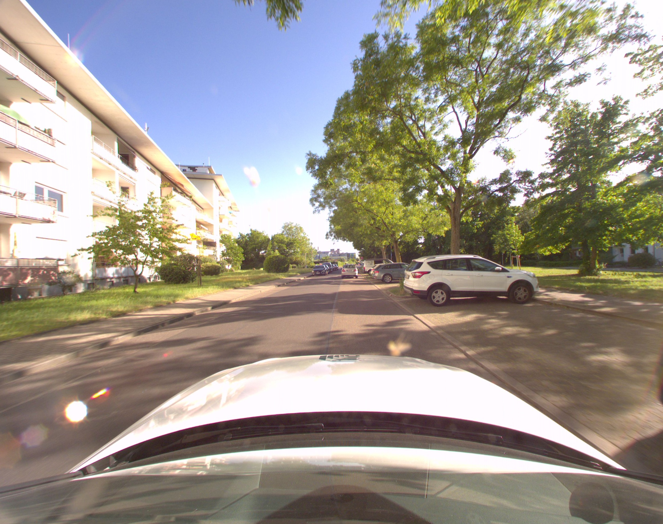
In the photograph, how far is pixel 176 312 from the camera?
8.19m

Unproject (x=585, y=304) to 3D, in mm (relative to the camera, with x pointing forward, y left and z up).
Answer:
(7066, -7091, -1224)

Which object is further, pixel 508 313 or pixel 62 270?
pixel 62 270

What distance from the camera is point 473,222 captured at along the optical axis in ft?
162

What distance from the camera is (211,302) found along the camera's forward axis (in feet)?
33.9

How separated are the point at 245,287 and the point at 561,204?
23.4 meters

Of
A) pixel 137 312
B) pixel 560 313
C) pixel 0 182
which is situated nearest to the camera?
pixel 560 313

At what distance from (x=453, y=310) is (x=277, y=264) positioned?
3011cm

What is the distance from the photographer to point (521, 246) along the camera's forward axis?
20.4m

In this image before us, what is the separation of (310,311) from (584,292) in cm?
1004

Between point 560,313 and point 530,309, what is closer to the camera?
point 560,313

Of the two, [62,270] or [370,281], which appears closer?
[62,270]

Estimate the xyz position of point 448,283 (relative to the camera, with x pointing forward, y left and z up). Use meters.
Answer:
(8.33, -3.76, -0.76)

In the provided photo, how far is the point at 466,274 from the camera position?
27.2 ft

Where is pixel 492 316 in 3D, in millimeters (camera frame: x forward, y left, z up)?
(6580, -4146, -1456)

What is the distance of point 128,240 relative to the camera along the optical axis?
38.9 feet

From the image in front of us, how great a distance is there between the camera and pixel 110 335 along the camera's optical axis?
5598mm

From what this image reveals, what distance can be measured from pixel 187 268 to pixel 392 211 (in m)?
18.5

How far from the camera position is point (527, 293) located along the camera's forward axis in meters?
8.20

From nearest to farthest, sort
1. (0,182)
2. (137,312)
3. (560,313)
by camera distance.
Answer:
1. (560,313)
2. (137,312)
3. (0,182)

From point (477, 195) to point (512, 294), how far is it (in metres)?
6.88

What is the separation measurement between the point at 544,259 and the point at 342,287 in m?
52.4

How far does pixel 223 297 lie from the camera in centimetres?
1154
